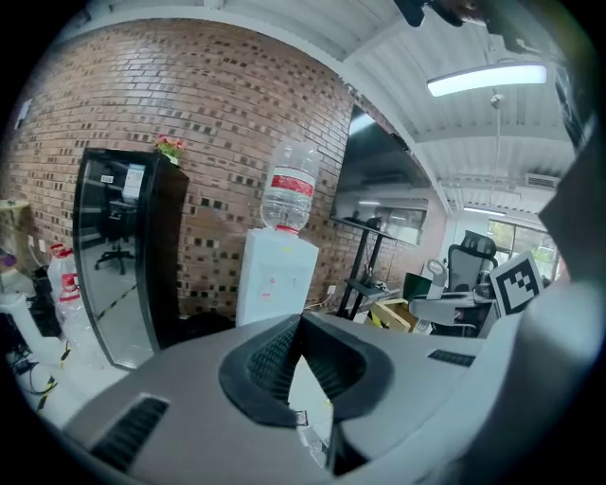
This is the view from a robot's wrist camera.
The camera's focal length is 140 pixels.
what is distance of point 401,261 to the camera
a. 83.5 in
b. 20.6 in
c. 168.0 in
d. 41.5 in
a. 83.5 in
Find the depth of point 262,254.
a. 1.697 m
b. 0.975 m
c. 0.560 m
c. 0.560 m
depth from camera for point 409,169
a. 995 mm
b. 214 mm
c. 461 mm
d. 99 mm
a. 995 mm
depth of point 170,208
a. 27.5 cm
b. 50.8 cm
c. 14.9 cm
b. 50.8 cm
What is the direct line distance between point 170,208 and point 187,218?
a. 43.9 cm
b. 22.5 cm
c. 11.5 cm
b. 22.5 cm
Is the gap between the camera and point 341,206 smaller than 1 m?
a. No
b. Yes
b. Yes
